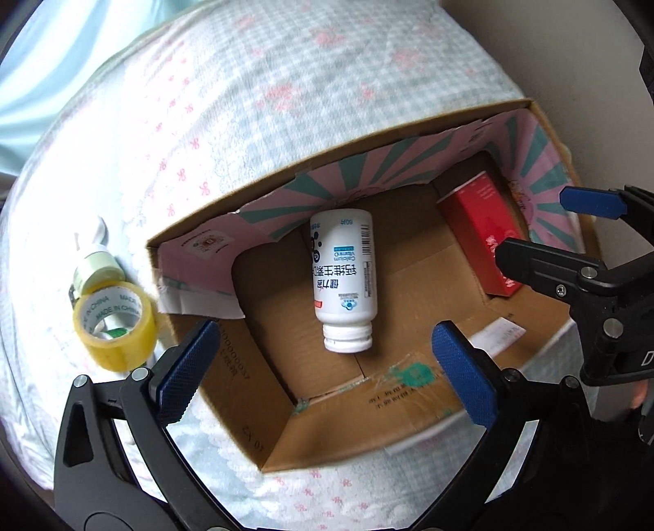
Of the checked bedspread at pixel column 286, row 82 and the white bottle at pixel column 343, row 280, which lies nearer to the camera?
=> The white bottle.
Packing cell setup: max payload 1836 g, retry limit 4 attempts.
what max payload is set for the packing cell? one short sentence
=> The max payload is 1836 g.
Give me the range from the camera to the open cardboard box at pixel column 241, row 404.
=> 5.7in.
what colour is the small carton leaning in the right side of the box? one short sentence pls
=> The small carton is red.
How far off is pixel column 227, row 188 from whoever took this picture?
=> 9.0in.
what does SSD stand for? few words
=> Solid-state drive
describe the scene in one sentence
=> An open cardboard box holding a bottle and a small red box sits on a patterned bed cover, with rolls of tape to its left and black gripper parts with blue pads around it.
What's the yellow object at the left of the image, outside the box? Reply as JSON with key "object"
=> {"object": "roll of tape"}
